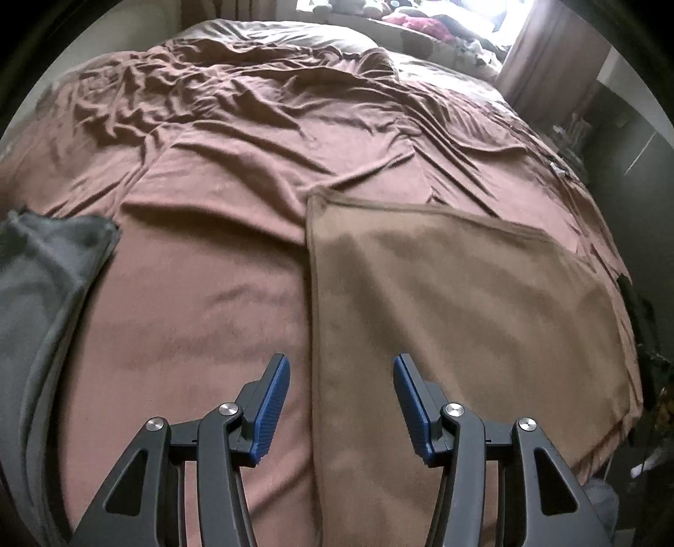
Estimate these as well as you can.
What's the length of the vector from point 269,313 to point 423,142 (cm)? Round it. I'd say 39 cm.
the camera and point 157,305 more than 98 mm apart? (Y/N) Y
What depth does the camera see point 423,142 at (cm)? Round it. Depth: 39 cm.
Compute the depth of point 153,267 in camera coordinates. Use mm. Somewhere near 186 mm.
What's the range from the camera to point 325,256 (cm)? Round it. About 20 cm.
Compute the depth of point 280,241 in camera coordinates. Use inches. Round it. Roughly 9 in from the viewpoint.
